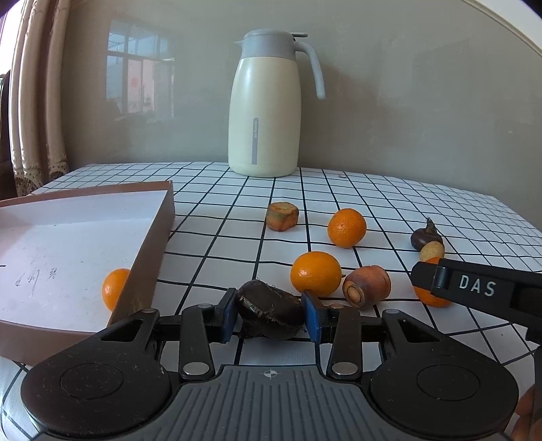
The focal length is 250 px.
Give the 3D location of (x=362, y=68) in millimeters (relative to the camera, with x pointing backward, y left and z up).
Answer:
(-419, -190, 345)

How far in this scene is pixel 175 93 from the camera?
1.546ft

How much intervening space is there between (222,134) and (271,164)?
17.4cm

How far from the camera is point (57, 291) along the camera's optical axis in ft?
0.48

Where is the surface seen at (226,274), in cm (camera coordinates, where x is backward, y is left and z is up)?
(-19.7, 3.5, -3.2)

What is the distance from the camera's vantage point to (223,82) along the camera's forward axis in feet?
1.50

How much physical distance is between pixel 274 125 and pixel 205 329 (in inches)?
14.51

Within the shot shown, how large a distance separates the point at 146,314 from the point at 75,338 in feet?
0.13

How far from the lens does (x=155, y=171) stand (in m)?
0.45

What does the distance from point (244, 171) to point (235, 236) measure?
206mm

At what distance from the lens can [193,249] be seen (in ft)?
0.74

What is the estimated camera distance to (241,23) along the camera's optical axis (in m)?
0.39

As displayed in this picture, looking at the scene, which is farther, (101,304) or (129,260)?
(129,260)

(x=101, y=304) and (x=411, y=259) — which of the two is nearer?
(x=101, y=304)

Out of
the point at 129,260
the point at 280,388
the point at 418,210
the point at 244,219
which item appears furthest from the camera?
the point at 418,210

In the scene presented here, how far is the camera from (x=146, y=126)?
50.6cm

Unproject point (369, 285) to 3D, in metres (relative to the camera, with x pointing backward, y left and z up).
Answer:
(-0.156, -0.065, -0.034)

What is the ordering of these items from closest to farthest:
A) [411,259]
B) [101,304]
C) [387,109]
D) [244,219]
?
[101,304] → [411,259] → [244,219] → [387,109]

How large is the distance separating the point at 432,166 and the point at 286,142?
36.5cm

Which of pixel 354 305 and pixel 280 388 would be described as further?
pixel 354 305

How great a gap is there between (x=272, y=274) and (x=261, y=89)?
12.12 inches

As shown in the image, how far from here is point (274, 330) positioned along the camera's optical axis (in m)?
0.12

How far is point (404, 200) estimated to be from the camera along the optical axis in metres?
0.38
